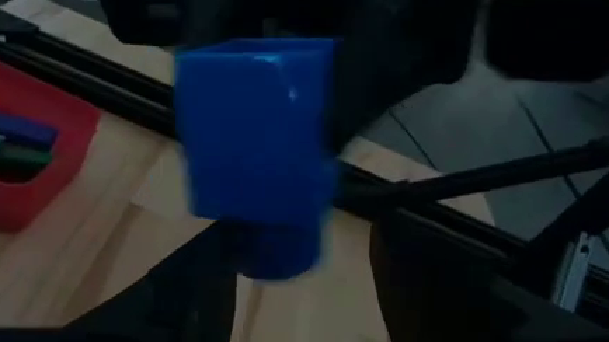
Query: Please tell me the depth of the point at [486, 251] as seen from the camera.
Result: 24.5 in
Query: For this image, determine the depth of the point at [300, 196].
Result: 4.0 in
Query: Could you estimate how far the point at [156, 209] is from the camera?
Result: 17.4 in
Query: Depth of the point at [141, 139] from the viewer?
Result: 19.9 in
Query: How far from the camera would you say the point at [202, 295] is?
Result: 2.7 in
